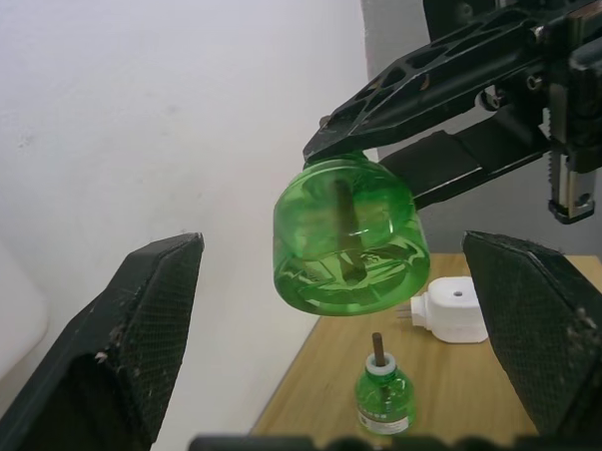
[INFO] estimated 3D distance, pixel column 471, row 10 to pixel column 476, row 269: 10.8 cm
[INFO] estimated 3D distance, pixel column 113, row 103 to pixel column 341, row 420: 27.8 cm
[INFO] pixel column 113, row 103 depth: 20.4 cm
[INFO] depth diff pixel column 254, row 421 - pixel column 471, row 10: 18.1 cm
